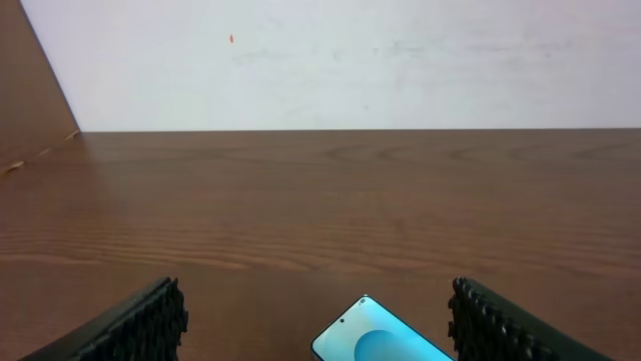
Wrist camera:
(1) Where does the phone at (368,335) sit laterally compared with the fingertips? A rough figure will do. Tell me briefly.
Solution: 4 cm to the right, approximately.
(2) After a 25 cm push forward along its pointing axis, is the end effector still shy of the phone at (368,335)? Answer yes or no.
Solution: No.
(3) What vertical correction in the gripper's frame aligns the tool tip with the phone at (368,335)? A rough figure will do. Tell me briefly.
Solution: Go 15 cm down.
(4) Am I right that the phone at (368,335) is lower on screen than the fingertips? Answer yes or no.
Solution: Yes.
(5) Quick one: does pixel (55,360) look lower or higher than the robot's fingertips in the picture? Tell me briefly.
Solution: In the picture, pixel (55,360) appears lower than the robot's fingertips.
